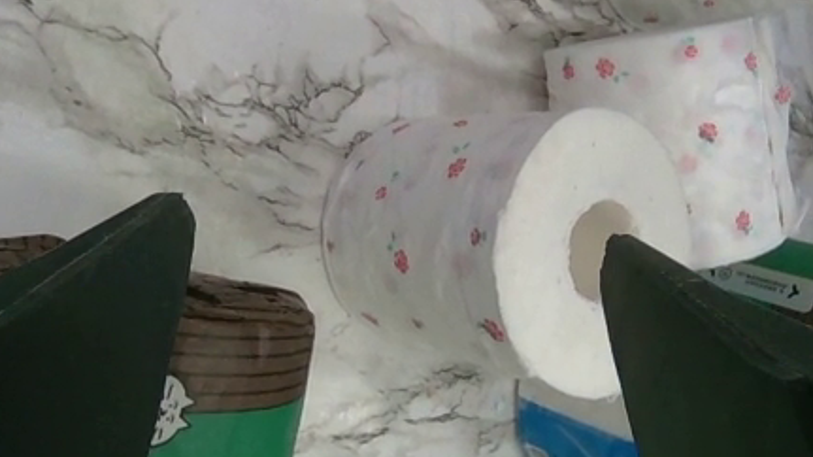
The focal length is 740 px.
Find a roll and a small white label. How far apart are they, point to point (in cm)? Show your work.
Roll: pixel (464, 227), depth ≈ 25.5 cm
Small white label: pixel (763, 284), depth ≈ 42.5 cm
Offset in the image plane ≈ 19.0 cm
Depth offset = 42.5 - 25.5 = 17.0 cm
Straight-line distance = √(offset in the image plane² + depth offset²) = √(19.0² + 17.0²) = 25.5 cm
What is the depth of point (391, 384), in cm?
35.4
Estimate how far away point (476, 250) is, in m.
0.249
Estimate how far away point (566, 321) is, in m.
0.259
